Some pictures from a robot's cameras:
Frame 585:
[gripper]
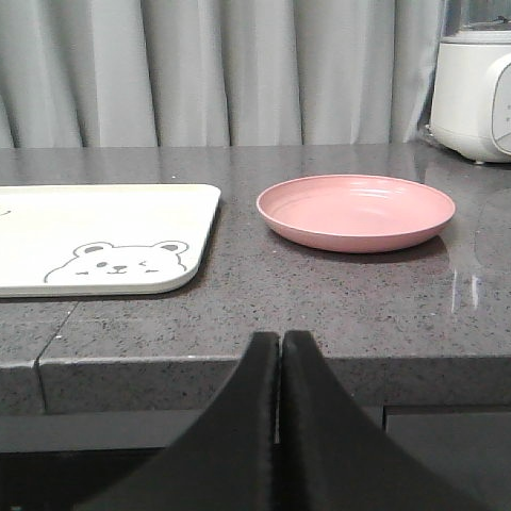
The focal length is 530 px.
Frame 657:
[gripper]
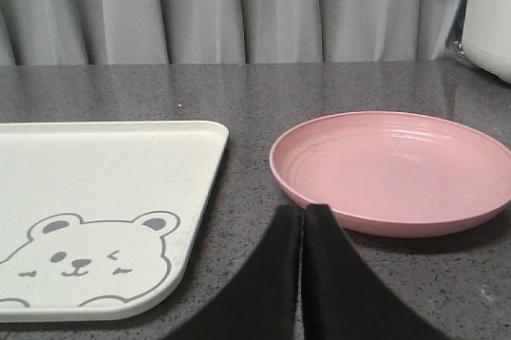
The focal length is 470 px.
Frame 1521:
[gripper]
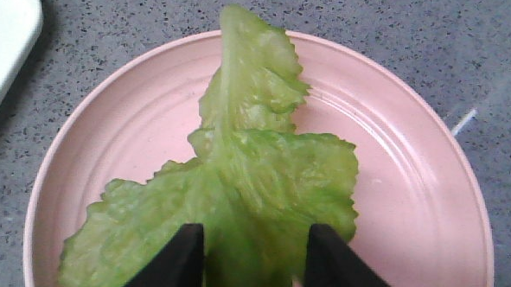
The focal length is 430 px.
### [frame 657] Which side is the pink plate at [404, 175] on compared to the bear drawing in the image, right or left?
Right.

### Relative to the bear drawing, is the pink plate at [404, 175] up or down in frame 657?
Up.

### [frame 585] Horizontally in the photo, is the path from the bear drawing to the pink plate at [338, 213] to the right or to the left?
Right.

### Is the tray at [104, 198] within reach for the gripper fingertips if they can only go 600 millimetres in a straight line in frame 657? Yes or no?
Yes.

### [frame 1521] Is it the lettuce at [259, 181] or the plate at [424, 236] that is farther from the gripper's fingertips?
The plate.

